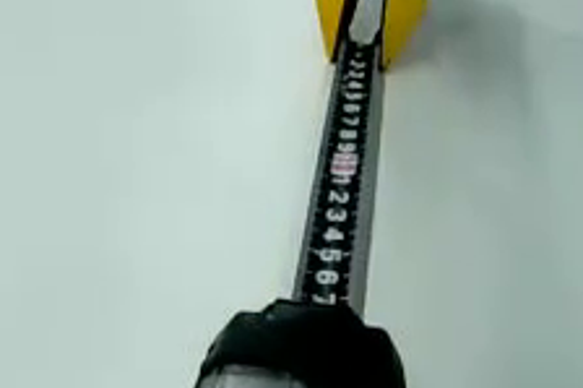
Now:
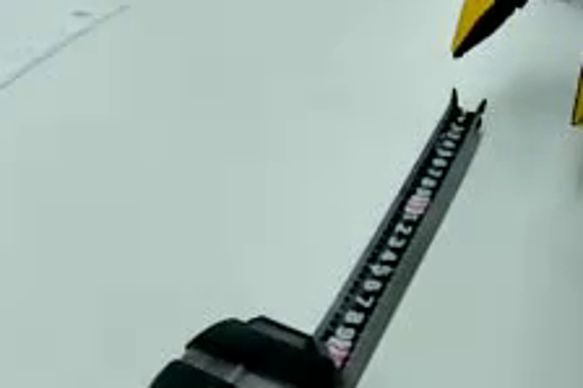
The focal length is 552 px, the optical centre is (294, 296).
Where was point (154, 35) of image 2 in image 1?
[5, 19]
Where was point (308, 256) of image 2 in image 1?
[249, 217]
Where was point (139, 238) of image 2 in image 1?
[51, 242]
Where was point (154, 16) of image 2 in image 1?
[0, 1]
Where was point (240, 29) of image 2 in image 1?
out of view
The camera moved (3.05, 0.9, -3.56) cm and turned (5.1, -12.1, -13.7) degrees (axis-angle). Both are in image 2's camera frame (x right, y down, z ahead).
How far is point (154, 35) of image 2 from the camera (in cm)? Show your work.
In image 1: (5, 19)
Lens distortion: too large to triangulate
Estimated depth ≈ 44.4 cm
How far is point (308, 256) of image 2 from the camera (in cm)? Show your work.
In image 1: (249, 217)
Lens distortion: small
With the camera's turn undone = (249, 217) rotated by (-5.1, 12.1, 13.7) degrees = (379, 271)
Shift in x = 379 - 308 = 71 px
Pixels from centre = 379 - 294 = 85 px
Depth = (focal length × move right - pixels from centre × move ahead) / shift = (552 × 3.05 - 85 × (-3.56)) / 71 = (1683.6 - (-302.6)) / 71 = 1986.2 / 71 = 28.0 cm
